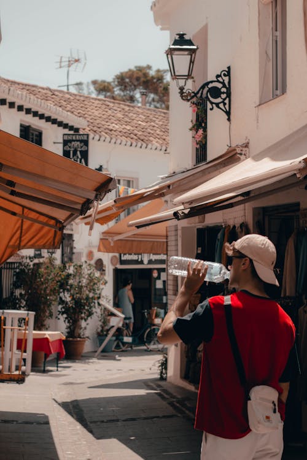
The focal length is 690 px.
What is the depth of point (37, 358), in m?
15.305
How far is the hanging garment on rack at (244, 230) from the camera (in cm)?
888.3
